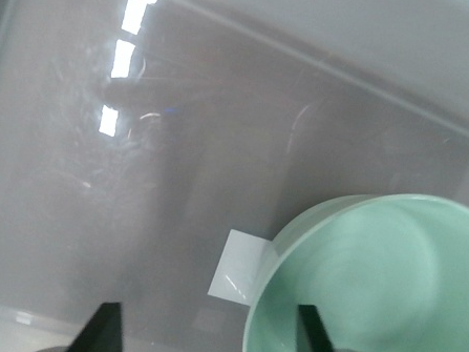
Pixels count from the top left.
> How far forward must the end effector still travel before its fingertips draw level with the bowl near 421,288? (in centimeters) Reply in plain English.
The approach depth from the fingertips to the bowl near 421,288 is about 4.5 centimeters.
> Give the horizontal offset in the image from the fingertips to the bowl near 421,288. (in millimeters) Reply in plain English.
Seen from the wrist camera, the bowl near 421,288 is offset from the fingertips by 107 millimeters right.
